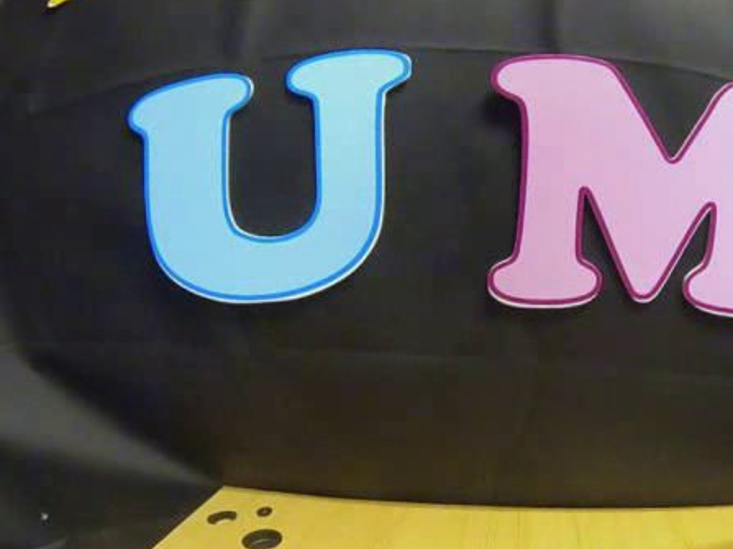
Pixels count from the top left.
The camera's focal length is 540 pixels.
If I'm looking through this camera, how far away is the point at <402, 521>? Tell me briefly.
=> The camera is 0.579 meters from the point at <402, 521>.
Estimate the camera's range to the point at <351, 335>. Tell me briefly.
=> The point at <351, 335> sits about 0.581 meters away.
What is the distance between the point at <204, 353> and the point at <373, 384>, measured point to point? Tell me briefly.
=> Approximately 0.218 meters.
